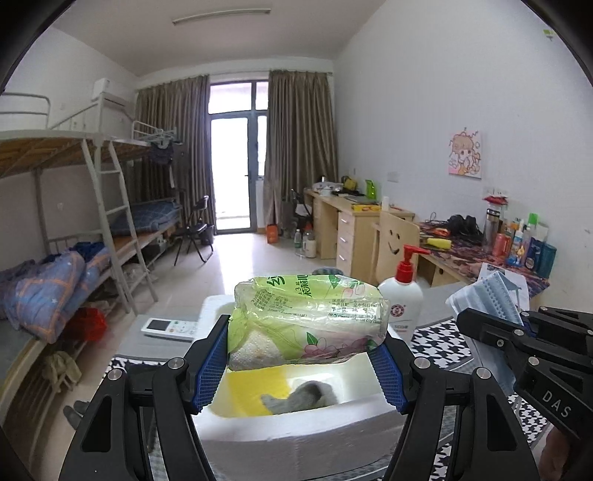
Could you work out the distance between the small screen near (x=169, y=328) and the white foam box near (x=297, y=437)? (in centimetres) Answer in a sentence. The real-world distance between the small screen near (x=169, y=328) and the white foam box near (x=297, y=437) is approximately 38.7 cm.
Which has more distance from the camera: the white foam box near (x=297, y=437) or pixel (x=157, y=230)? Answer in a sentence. Of pixel (x=157, y=230) and the white foam box near (x=297, y=437), the one farther from the camera is pixel (x=157, y=230).
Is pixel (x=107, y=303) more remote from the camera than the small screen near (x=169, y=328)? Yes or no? Yes.
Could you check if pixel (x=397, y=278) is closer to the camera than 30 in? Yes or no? Yes.
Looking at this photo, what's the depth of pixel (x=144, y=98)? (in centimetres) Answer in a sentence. From the lens, pixel (x=144, y=98) is about 242.6 cm away.
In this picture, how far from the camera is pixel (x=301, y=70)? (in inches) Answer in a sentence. The z-distance from the camera to pixel (x=301, y=70) is 109.9 in.
